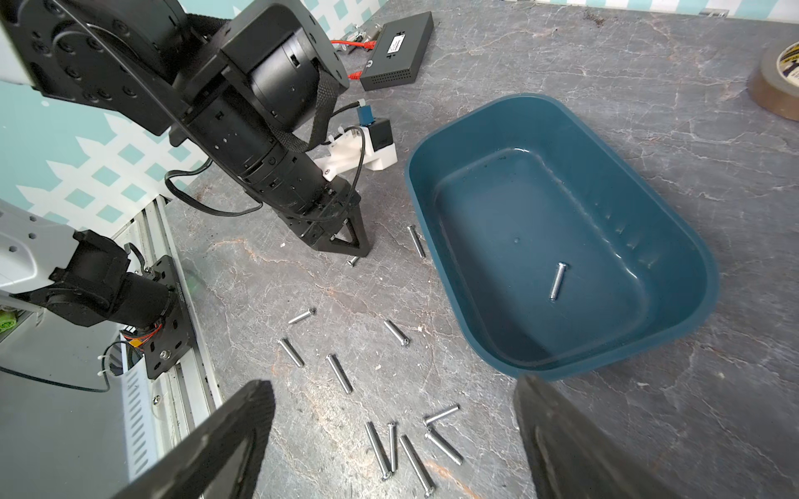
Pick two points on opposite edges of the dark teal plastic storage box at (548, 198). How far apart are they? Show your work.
Physical size ≈ 25.2 cm
Edges: (507, 96), (614, 361)
Size in the image = √((614 - 507)² + (361 - 96)²) = 286 px
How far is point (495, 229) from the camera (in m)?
0.305
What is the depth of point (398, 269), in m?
0.327
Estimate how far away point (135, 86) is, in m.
0.176
